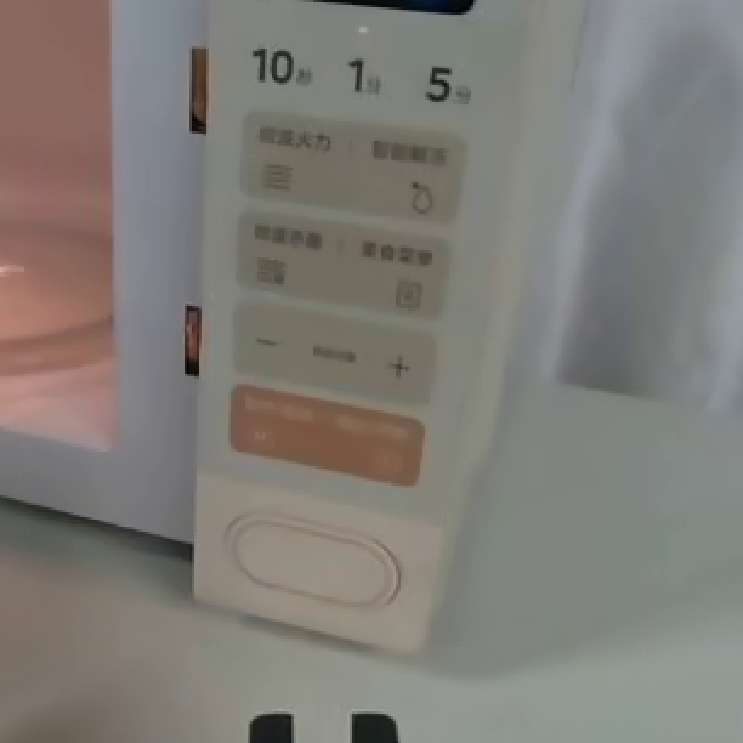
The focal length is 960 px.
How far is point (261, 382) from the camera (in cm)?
28.0
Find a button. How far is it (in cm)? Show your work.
Pixel: (295, 557)
Opposite edges: (228, 538), (399, 583)
Size in the image = sqrt((399 - 228)**2 + (583 - 538)**2) = 177 px
Actual size ~ 5.6 cm
Depth = focal length * actual size / size in the image = 960 * 5.6 / 177 = 30.4 cm
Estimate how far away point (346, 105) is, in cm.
23.8
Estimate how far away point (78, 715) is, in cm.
29.7
